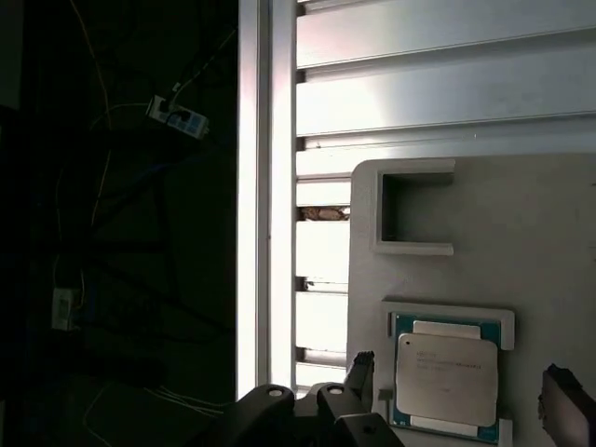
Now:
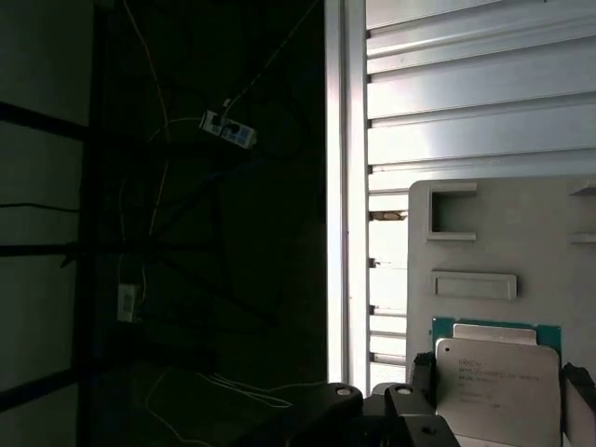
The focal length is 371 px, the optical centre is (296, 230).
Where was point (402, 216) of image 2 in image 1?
[346, 214]
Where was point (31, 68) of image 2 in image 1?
out of view
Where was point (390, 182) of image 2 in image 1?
[328, 165]
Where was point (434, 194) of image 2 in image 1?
[388, 179]
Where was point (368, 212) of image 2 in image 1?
[295, 208]
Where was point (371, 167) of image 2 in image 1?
[301, 141]
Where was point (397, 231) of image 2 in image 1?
[336, 235]
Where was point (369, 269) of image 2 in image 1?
[296, 292]
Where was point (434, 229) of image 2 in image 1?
[388, 233]
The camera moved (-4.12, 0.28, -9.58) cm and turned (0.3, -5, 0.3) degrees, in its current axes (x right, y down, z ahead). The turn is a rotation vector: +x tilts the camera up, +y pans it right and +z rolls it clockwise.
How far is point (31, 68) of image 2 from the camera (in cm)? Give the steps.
Match in image 1: out of view, so can't triangulate
Depth by eye ≈ 131.5 cm
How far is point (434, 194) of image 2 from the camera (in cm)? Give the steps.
Match in image 1: (388, 179)
Lens distortion: small
Corrected for the turn = (388, 179) rotated by (-0.3, 5, -0.3) degrees = (423, 179)
Shift in y = 179 − 194 = -15 px
Pixels from centre = 179 − 230 = -51 px
Depth = (focal length × move down − pixels from centre × move ahead) / shift = (371 × 0.28 − (-51) × (-9.58)) / (-15) = (103.88 − 488.58) / (-15) = -384.7 / (-15) = 25.6 cm
